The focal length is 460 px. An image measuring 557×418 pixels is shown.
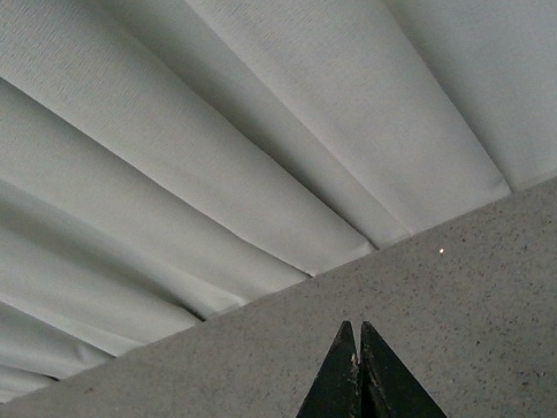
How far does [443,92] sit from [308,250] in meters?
0.197

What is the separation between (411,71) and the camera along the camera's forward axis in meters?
0.301

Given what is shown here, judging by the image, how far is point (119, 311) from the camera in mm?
574

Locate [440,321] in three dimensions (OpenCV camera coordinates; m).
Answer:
(0.135, 0.094, 0.371)

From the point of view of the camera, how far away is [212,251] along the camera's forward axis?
0.465m

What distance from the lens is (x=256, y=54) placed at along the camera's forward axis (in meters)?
0.276

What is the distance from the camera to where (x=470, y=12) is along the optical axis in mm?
293

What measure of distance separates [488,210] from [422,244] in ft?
0.217

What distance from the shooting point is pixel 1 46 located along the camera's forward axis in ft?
0.910

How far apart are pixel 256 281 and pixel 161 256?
4.22 inches

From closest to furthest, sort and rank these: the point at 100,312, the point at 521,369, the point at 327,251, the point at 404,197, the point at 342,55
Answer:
1. the point at 342,55
2. the point at 521,369
3. the point at 404,197
4. the point at 327,251
5. the point at 100,312

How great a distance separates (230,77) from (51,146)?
149 mm

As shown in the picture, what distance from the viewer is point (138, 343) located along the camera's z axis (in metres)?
0.646

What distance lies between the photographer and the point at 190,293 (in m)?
0.571

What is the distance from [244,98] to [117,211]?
157mm

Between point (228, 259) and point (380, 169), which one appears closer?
point (380, 169)

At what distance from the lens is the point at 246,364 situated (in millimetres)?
500

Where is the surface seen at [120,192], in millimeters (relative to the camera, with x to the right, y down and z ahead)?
(-134, -13, 397)

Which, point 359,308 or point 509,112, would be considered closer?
point 509,112

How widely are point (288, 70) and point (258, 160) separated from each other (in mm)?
101

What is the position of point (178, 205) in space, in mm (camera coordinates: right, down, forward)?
(-88, -3, 413)

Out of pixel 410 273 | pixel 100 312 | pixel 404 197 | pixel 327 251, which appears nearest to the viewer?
pixel 404 197

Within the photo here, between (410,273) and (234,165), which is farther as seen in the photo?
(410,273)
